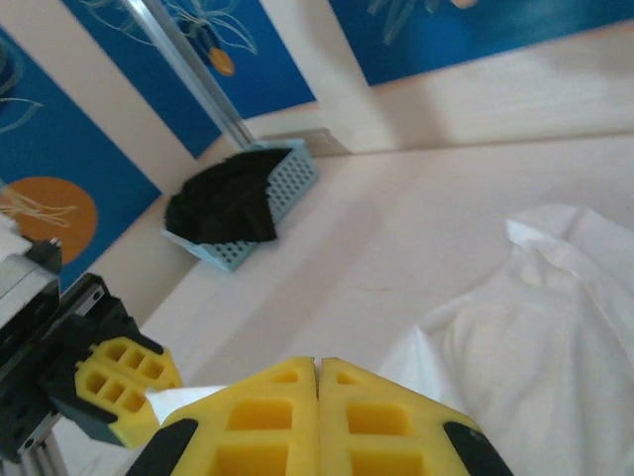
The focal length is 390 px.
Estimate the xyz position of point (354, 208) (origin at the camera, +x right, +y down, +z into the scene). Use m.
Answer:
(0.065, -0.049, 0.650)

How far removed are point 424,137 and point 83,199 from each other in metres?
0.63

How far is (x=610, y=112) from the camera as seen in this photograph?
46.9cm

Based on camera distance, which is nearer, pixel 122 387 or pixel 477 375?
pixel 122 387

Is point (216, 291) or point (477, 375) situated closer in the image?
point (477, 375)

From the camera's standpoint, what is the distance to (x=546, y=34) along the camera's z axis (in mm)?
445

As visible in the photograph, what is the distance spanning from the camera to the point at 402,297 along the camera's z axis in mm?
462

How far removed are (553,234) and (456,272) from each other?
0.11 metres

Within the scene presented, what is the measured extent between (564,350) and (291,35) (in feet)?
1.96

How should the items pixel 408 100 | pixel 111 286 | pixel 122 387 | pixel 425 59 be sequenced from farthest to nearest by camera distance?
pixel 111 286 → pixel 408 100 → pixel 425 59 → pixel 122 387

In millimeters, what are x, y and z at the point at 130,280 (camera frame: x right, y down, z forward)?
(-375, 85, 786)

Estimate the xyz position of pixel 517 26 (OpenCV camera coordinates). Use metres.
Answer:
(0.239, -0.250, 0.455)

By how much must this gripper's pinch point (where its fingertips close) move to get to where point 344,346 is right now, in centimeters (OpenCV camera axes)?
(3.3, 9.4, 36.3)

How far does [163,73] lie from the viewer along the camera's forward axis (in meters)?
0.81

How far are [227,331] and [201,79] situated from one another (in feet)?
1.84

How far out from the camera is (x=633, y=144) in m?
0.45

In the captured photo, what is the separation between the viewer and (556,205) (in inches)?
17.15

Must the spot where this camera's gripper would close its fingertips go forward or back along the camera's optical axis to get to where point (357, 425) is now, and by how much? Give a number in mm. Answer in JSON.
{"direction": "back", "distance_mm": 21}

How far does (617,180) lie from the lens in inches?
16.62

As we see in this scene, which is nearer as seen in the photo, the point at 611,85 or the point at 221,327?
the point at 611,85

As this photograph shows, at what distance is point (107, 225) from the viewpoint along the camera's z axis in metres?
0.75

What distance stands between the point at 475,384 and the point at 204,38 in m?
0.77

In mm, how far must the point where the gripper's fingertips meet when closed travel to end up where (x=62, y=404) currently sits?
179

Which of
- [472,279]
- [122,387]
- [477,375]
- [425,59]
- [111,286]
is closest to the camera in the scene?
[122,387]

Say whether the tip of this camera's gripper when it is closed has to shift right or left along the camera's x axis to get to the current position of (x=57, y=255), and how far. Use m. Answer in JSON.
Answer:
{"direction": "left", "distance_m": 0.130}

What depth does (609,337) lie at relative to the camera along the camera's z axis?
30.5 centimetres

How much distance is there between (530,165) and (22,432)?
57.0 cm
